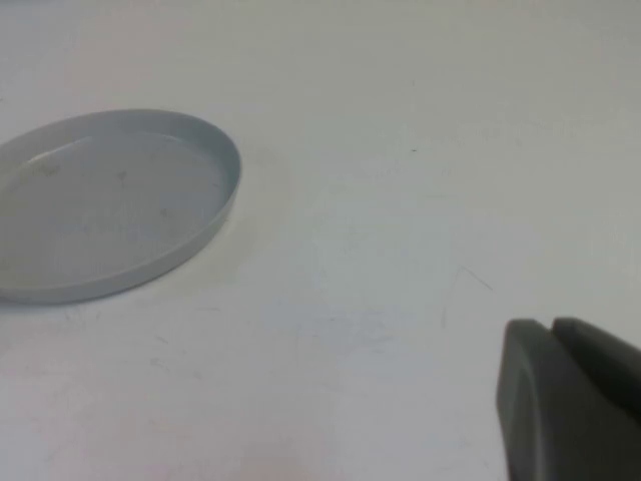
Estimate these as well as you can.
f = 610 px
**Depth-wise, how much farther is the point at (609, 83) than the point at (613, 249)? A rough figure will do.**
It's 14 centimetres farther away.

**Camera distance of the point at (492, 281)? A rough figure will do.**
33 centimetres, roughly.

**Determine whether the point at (235, 455) is positioned at a distance of less than 50 centimetres from the camera. Answer yes or no.**
yes

